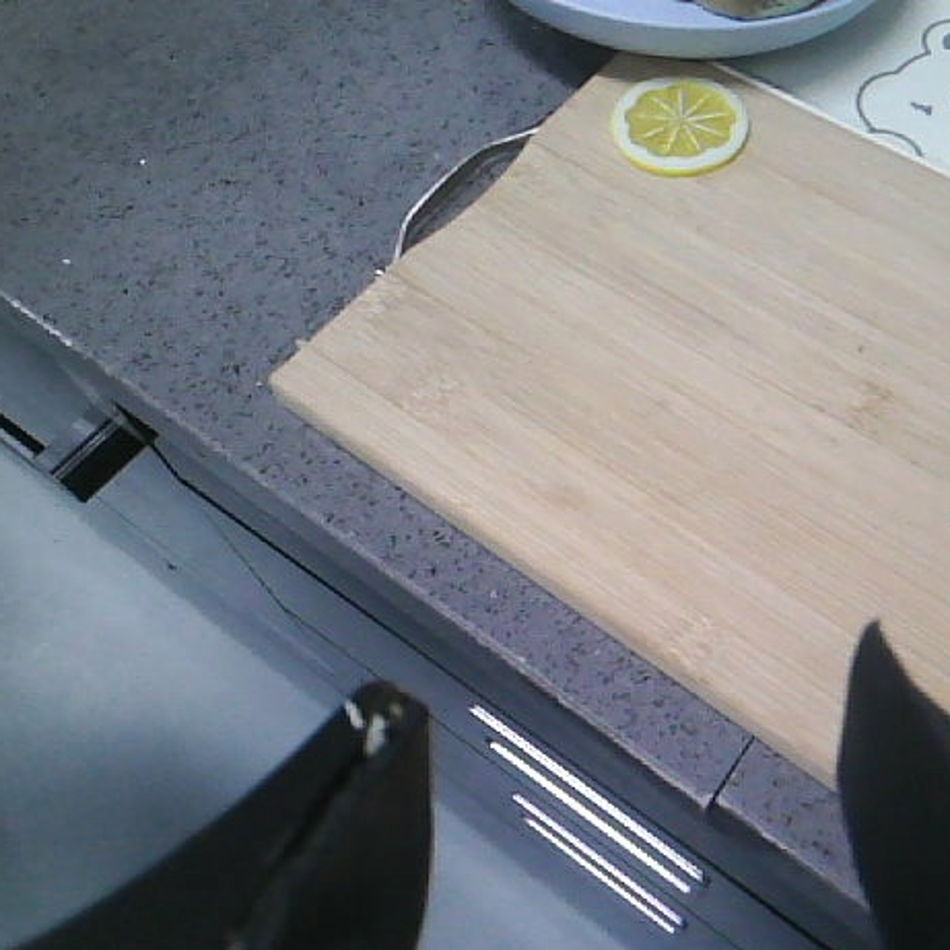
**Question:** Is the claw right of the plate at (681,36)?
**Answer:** nope

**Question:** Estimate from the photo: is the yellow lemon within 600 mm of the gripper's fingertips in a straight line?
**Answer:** yep

